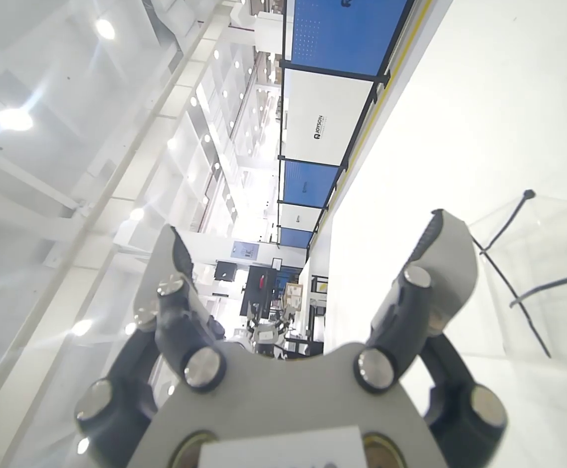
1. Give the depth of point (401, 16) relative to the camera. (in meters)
1.66 m.
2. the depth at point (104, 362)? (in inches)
256 in.
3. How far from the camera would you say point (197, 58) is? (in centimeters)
747 cm.
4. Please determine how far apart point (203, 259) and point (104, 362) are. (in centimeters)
370 cm.
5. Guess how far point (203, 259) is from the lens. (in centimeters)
628 cm.
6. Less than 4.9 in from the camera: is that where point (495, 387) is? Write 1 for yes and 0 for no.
0
